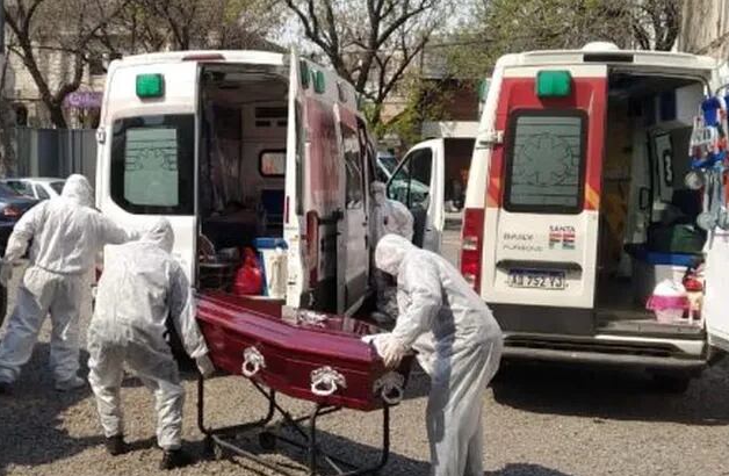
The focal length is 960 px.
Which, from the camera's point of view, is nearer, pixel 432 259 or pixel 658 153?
pixel 432 259

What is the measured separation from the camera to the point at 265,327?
512cm

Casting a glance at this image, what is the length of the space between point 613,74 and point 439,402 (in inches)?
141

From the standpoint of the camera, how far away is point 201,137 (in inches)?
320

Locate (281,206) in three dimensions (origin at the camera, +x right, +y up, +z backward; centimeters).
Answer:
(-94, 36, -1080)

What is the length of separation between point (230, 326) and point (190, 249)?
2544 millimetres

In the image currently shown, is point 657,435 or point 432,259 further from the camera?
point 657,435

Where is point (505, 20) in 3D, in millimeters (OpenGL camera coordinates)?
(3395, 5252, -23417)

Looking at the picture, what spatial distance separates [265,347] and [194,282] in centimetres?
279

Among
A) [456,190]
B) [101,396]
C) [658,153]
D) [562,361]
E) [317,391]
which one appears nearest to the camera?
[317,391]

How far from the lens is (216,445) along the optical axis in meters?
5.76

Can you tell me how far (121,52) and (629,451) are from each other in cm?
2535

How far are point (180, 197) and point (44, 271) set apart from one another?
1213 millimetres

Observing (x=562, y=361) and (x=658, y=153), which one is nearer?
(x=562, y=361)

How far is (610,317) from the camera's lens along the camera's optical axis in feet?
25.3

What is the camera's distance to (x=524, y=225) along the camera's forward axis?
7093 millimetres

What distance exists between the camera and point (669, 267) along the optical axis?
791 cm

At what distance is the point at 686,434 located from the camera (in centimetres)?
679

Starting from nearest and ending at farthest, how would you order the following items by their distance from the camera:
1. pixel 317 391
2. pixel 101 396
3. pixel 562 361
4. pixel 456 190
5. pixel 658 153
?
pixel 317 391 → pixel 101 396 → pixel 562 361 → pixel 658 153 → pixel 456 190

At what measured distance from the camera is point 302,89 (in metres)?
7.55

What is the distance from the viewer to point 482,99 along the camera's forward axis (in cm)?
750

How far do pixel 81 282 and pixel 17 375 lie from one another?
2.82 feet

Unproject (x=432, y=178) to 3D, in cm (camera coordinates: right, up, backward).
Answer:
(88, 78, -1253)
